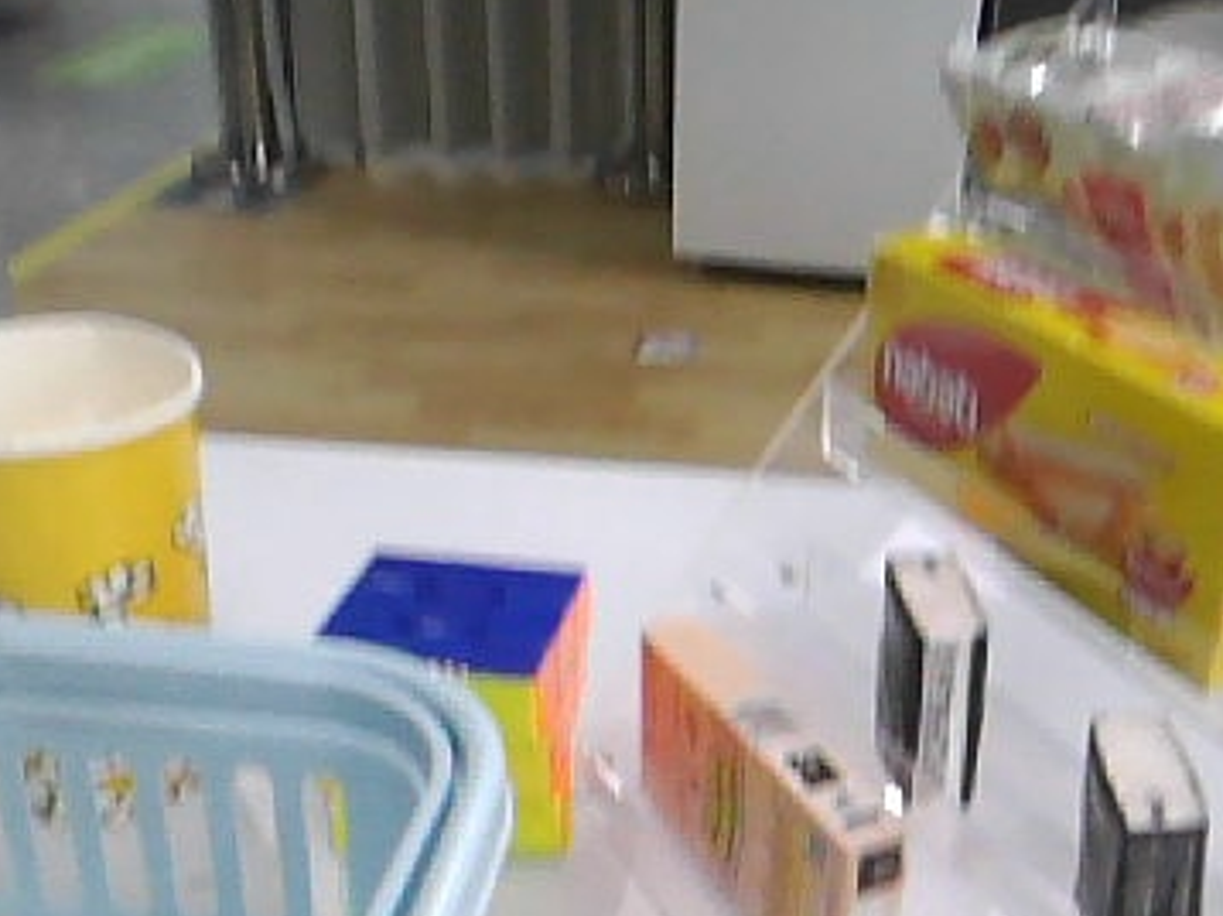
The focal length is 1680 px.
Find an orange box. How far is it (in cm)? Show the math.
Pixel: (1152, 466)
Opposite edges: (1035, 565), (1152, 314)
Size in the image = √((1152 − 1035)² + (565 − 314)²) = 277 px
Physical size ≈ 8.7 cm
Depth = focal length × physical size / size in the image = 1680 × 8.7 / 277 = 52.8 cm
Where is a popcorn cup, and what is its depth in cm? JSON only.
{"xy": [90, 517], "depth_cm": 58.5}
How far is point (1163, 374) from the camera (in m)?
0.493
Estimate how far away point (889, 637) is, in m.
0.560
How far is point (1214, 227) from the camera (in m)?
0.502
